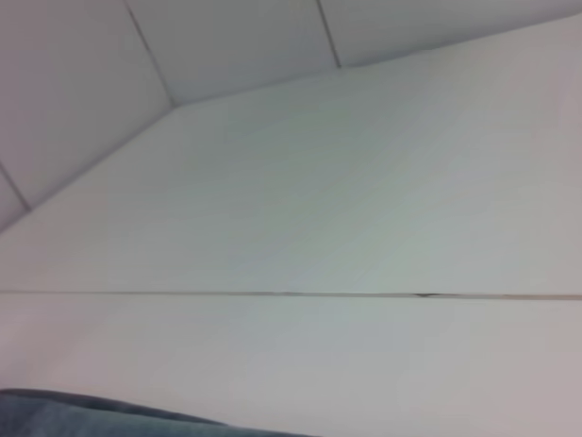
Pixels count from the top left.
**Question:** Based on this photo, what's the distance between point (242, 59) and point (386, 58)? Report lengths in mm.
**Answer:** Roughly 273 millimetres.

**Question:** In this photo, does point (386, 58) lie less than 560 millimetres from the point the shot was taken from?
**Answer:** No.

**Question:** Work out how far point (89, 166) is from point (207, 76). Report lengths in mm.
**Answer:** Roughly 281 millimetres.

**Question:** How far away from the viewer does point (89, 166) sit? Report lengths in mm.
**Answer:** Roughly 1012 millimetres.

